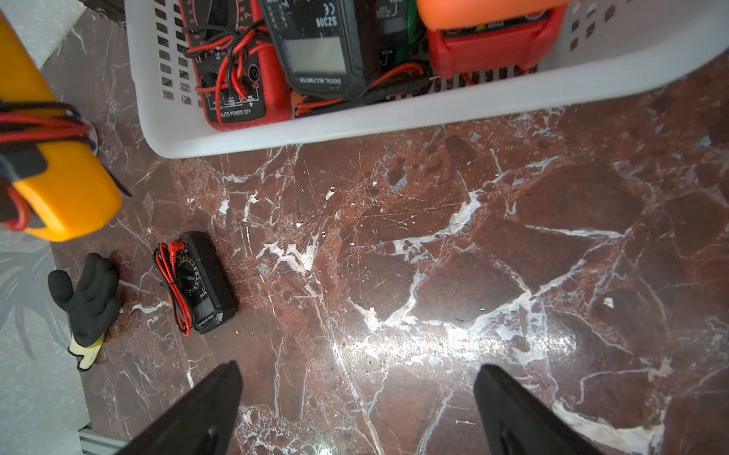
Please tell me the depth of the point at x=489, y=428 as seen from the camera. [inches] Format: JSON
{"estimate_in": 3.4}
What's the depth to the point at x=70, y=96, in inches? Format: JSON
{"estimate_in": 18.3}
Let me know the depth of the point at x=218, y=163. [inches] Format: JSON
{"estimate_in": 13.1}
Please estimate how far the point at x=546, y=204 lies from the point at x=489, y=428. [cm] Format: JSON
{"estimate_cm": 16.9}
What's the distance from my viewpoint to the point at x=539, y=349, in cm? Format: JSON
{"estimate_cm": 20.7}
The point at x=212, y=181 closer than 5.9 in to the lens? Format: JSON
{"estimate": false}
